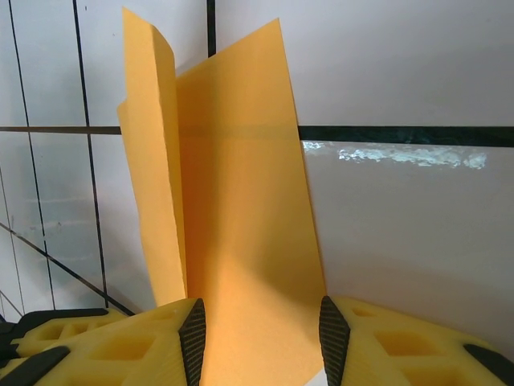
Operator question: how far should I jog the arm left/right and up/down to center on the paper seen at column 241, row 201? (Unit: millimetres) A rough figure will do. Use signs: + is right and up.
(-7, +22)
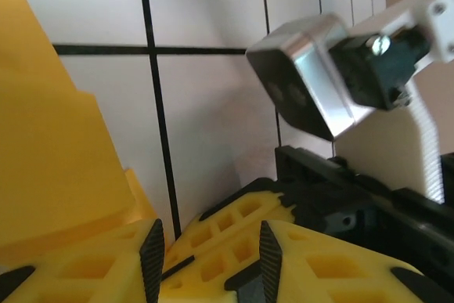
Operator question: how far should I jog the arm left/right and up/down to center on the paper seen at column 21, row 128? (Unit: millimetres) A rough figure will do. Positive means right and up.
(-55, +31)
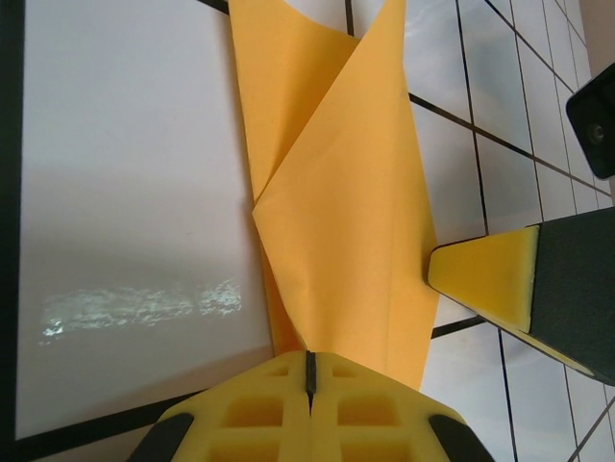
Operator question: how far should I jog the arm left/right and up/down to center on the paper seen at column 336, row 192? (Unit: millimetres) A rough figure will do. Use signs: + is right and up.
(+7, +35)
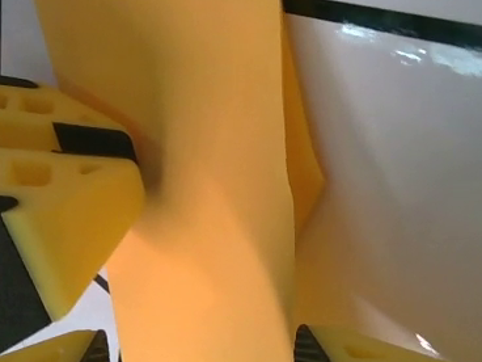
Operator question: how far should I jog the arm left/right and up/down to center on the paper seen at column 191, row 146? (Unit: millimetres) A rough figure will do. Positive means right and up.
(-2, +17)
